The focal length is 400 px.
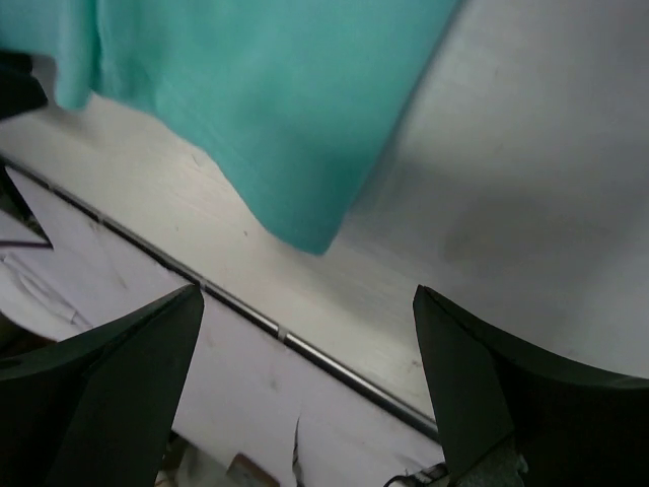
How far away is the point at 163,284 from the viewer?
11.74 inches

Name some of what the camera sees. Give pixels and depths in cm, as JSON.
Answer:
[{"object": "metal strip", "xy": [253, 314], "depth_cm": 25.8}]

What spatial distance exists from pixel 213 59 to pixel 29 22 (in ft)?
0.354

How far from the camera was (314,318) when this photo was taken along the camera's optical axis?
0.223 metres

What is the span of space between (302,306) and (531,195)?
138 mm

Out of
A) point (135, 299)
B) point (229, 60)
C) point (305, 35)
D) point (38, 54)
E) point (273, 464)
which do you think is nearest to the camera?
point (305, 35)

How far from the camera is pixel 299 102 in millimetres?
132

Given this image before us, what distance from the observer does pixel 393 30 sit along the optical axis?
0.104 m

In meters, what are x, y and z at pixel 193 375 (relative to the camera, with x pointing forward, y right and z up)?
(0.446, -0.149, -0.142)

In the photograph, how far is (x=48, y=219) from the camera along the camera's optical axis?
342mm

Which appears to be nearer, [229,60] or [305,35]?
[305,35]

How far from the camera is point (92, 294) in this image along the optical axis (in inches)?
17.68

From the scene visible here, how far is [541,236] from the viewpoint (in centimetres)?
12.1

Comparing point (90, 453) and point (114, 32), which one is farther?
point (114, 32)

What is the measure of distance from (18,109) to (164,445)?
0.567ft

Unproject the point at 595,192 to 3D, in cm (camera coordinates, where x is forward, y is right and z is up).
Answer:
(10.5, 7.2, 1.5)

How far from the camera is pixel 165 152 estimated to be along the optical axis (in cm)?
19.6

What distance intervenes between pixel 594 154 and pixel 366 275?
98mm
